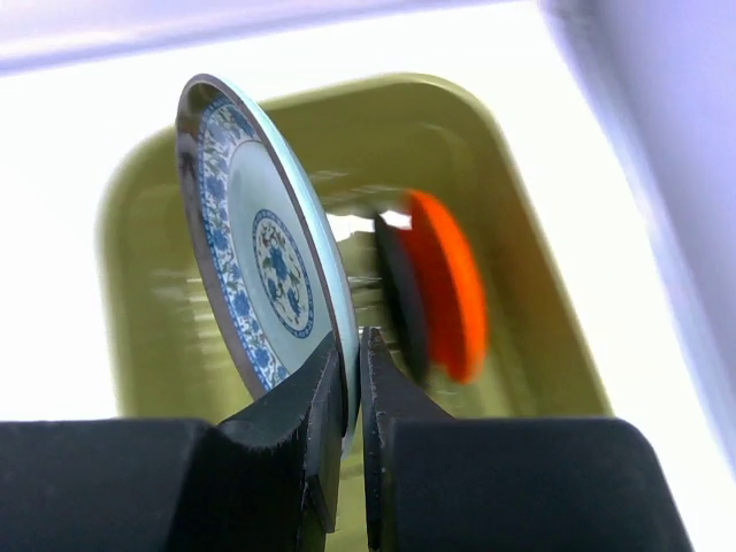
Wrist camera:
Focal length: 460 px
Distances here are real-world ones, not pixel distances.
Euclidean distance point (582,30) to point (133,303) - 56.3cm
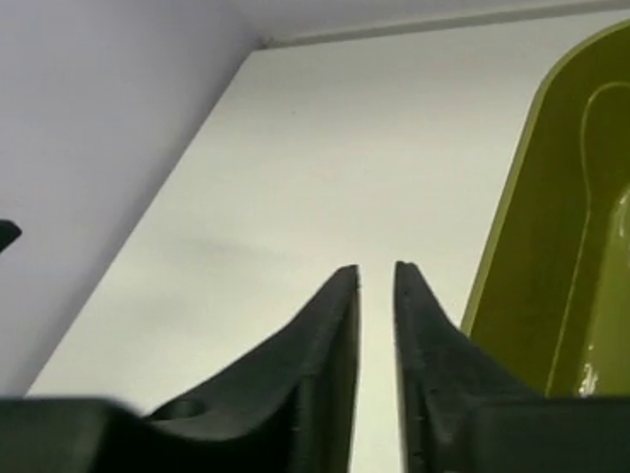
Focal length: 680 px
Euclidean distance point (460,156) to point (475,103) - 7.6cm
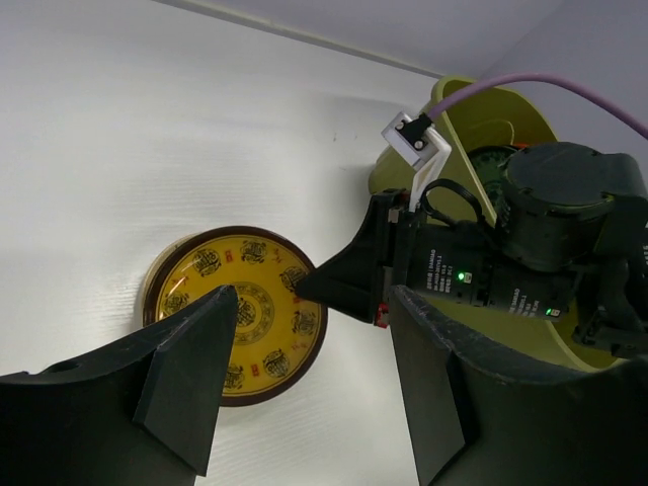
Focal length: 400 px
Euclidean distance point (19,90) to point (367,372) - 44.1cm
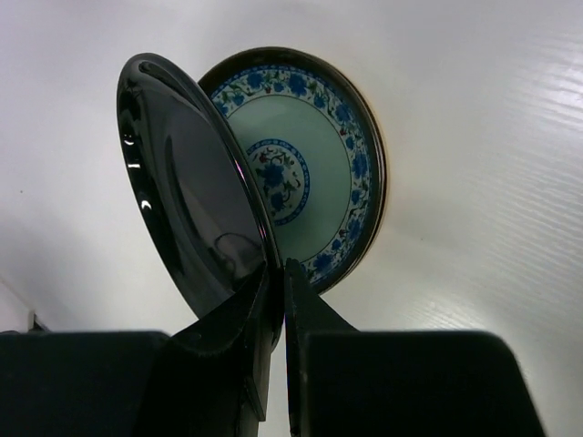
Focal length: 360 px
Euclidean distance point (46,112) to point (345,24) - 31.4cm
